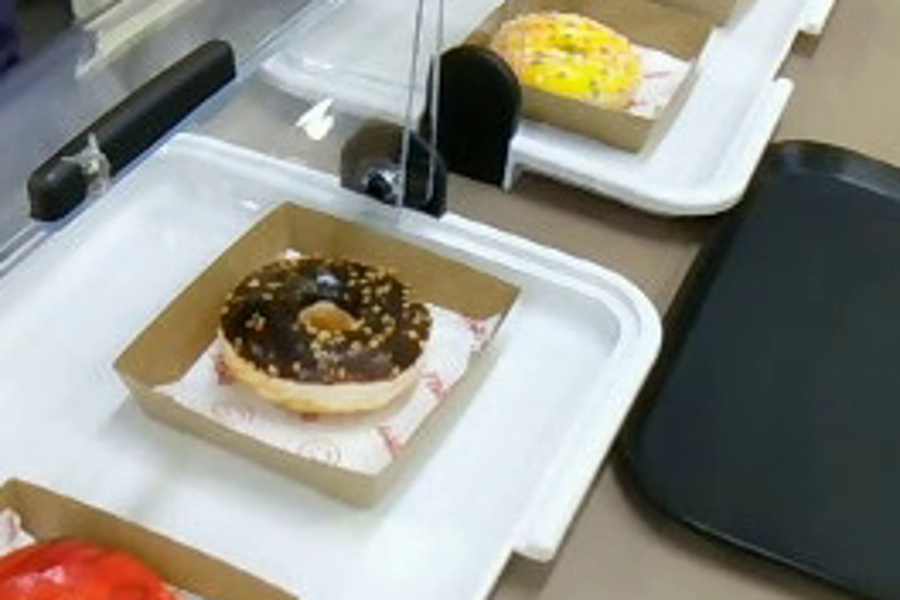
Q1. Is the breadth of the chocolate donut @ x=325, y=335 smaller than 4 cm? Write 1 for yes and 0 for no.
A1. 0

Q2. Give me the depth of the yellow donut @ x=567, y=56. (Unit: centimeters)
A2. The yellow donut @ x=567, y=56 sits about 73.9 cm away.

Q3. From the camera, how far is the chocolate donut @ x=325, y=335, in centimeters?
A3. It's about 53.3 cm away.

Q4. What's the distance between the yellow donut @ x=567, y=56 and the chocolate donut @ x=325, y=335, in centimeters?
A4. It's about 31.4 cm.

